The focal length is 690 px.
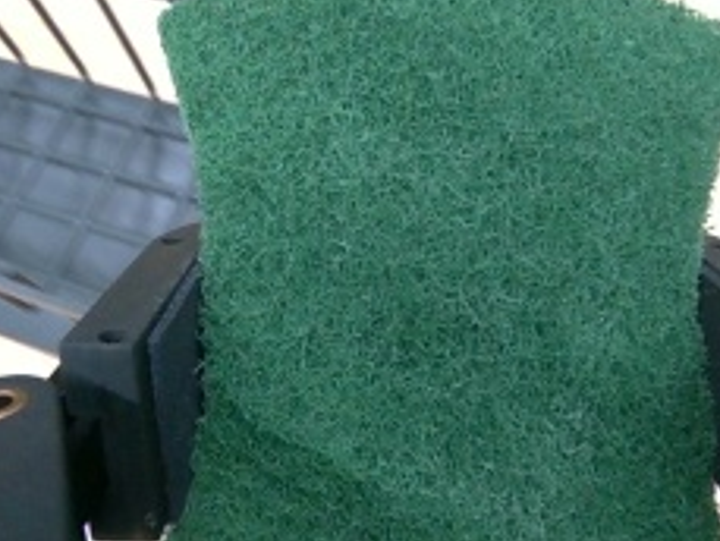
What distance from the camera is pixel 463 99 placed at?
0.223 feet

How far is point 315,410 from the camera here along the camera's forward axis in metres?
0.073

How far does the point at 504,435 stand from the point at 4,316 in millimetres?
226

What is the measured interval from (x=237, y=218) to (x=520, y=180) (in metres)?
0.030

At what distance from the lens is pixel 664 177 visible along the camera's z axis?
71mm

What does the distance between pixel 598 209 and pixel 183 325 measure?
4.6 centimetres

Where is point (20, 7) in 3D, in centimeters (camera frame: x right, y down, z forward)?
(-15.8, -12.2, 31.8)

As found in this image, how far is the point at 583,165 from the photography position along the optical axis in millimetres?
69

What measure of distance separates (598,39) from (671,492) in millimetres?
49

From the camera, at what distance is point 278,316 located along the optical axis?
74 millimetres

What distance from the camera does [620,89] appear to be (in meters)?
0.069

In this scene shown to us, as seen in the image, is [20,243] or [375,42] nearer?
[375,42]

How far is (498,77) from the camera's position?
6.8cm

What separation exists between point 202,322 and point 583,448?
0.044 meters

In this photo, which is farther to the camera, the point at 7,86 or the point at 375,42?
the point at 7,86

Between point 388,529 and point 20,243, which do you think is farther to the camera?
point 20,243

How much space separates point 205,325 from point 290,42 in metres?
0.033

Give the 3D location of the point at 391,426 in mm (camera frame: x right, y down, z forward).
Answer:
(3, 16, 72)

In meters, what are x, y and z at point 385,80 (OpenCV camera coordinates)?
(0.003, -0.019, 0.068)

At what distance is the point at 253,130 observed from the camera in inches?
2.81

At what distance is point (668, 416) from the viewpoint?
74 millimetres
